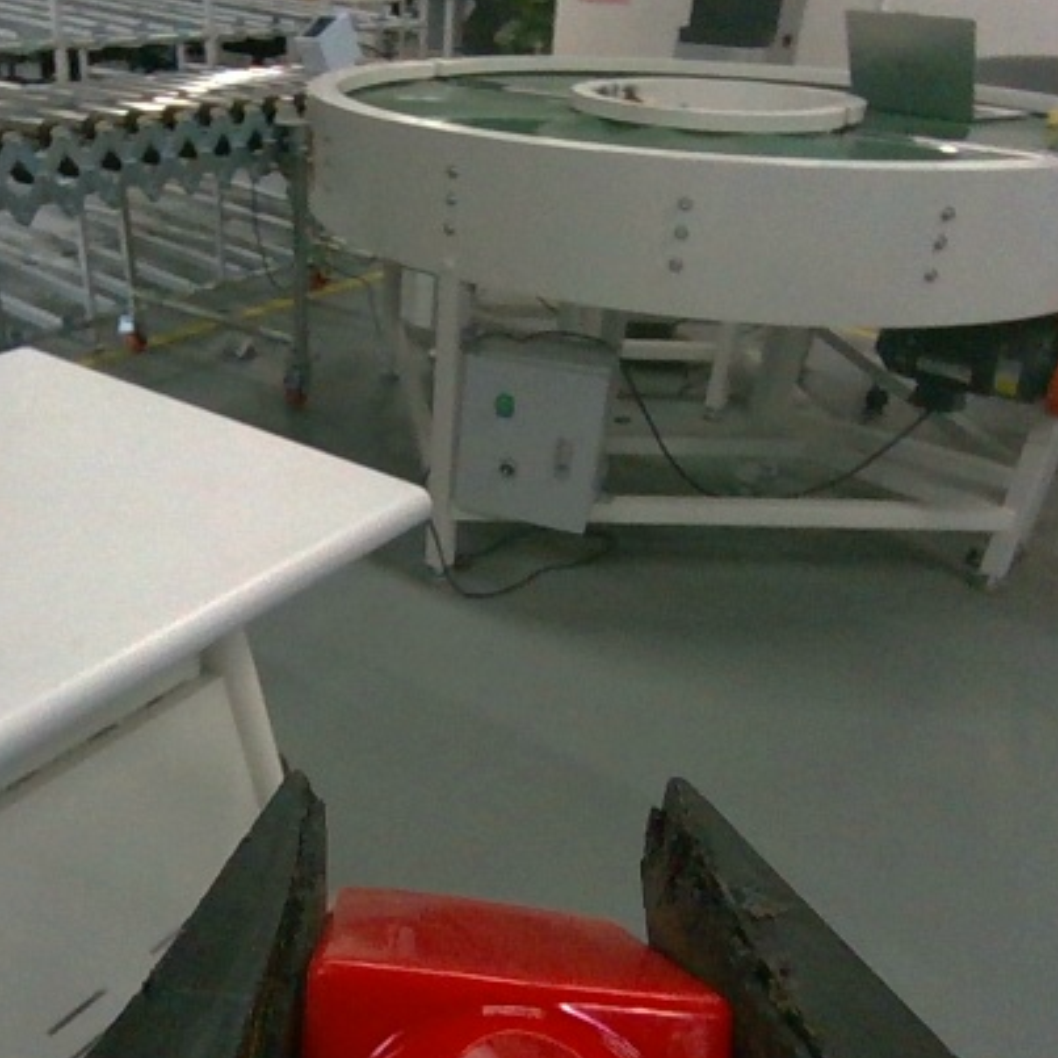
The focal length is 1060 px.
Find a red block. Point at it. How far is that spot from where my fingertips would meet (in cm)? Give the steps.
Where the fingertips would meet: at (474, 815), depth ≈ 10.1 cm
Red block: at (513, 1038), depth ≈ 7.3 cm
Forward = object depth - fingertip depth = 7.3 - 10.1 = -2.8 cm
Right of the fingertips ≈ 0.0 cm
Down from the fingertips ≈ 0.9 cm
Straight-line distance = sqrt(forward^2 + right^2 + down^2) = sqrt((-2.8)^2 + 0.0^2 + 0.9^2) = 2.9 cm
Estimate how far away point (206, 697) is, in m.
0.827
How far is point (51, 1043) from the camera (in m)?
0.750
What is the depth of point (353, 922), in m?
0.086
